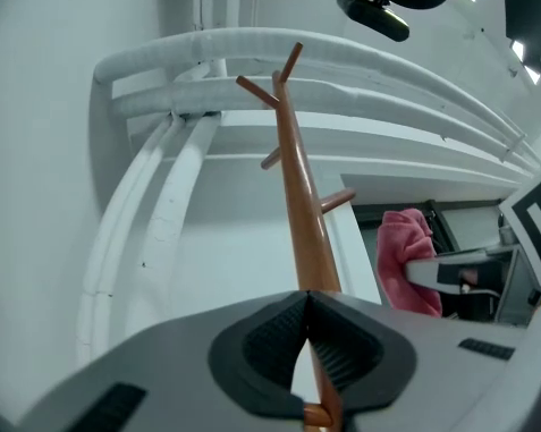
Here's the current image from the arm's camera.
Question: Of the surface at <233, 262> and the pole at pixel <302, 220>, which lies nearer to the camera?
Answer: pole at pixel <302, 220>

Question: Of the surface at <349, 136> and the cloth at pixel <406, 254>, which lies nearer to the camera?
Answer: cloth at pixel <406, 254>

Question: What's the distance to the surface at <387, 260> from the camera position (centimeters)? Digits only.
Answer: 16.0

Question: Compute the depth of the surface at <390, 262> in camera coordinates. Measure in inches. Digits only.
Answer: 6.2

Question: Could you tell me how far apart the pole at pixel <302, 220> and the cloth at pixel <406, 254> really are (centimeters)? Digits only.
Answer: 12.5

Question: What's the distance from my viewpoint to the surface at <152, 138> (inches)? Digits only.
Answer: 19.7

